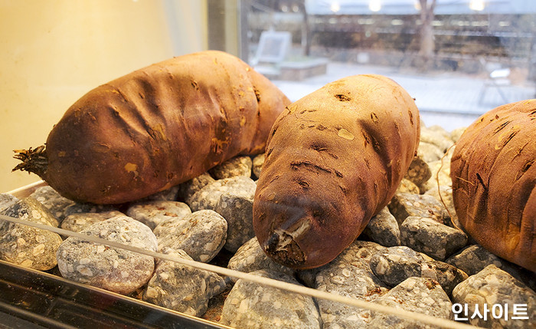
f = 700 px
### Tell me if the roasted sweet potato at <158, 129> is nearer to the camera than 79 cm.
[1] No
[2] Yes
2

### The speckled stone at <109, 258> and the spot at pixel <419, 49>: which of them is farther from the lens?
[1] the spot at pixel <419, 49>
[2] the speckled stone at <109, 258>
1

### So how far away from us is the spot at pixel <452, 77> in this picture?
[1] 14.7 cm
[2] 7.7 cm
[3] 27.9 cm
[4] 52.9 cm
4

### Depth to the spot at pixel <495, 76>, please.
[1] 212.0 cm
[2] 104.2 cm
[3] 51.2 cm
3

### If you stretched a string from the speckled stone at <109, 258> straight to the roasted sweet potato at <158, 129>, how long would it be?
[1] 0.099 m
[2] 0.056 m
1

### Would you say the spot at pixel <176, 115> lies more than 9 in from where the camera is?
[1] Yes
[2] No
1

